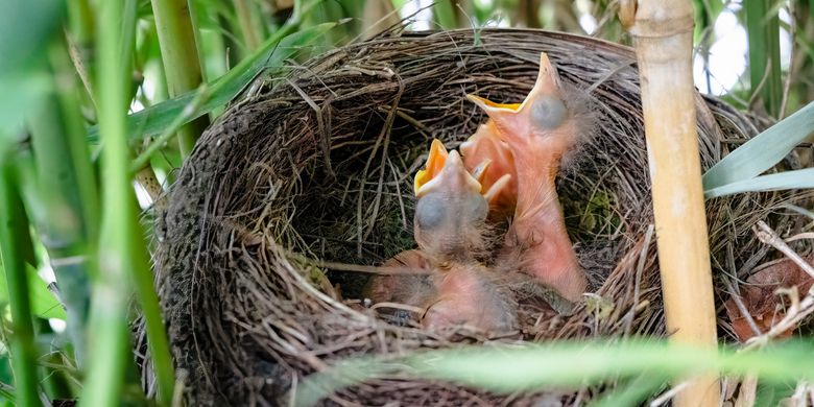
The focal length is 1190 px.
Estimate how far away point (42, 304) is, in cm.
35.9
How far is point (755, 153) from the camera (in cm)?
32.5
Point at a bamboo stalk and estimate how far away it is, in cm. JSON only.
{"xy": [65, 195], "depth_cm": 24.5}
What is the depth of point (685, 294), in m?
0.32
